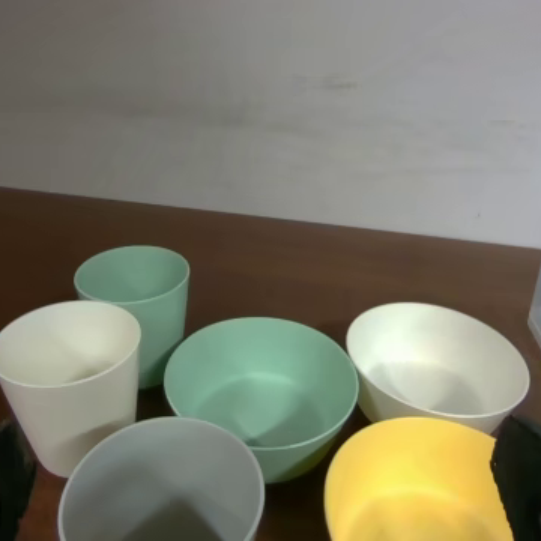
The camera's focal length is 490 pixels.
The green cup seen at <134, 277>, relative to the gripper: left side or right side? Answer: left
Based on the wrist camera, what up or down move of the end effector aligns it with the container seen at <164, 486>? Report lengths in cm. Use signs: + is up. Answer: -11.8
Looking at the image, is the container seen at <164, 486> situated on the gripper's left or right? Answer: left
What is the depth value of the green cup seen at <134, 277>? Report lengths in cm. Answer: 37.1
